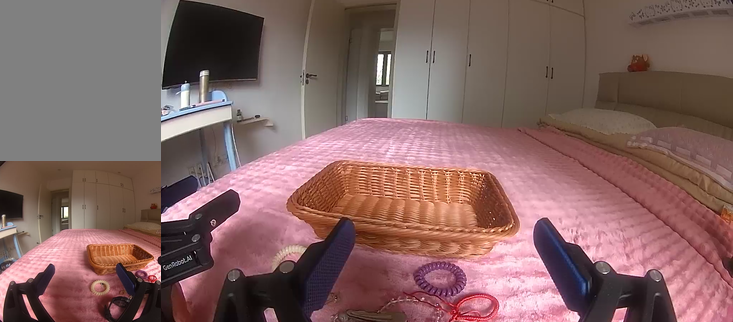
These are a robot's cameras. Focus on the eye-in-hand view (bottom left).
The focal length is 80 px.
the empty wicker basket seen at x=119, y=257 camera depth: 0.3 m
the black watch seen at x=119, y=302 compared to the spot at pixel x=88, y=257, nearer: the black watch seen at x=119, y=302
point-to-point distance the spot at pixel x=54, y=230–the spot at pixel x=135, y=206: 3.9 m
camera range to the spot at pixel x=135, y=206: 1.9 m
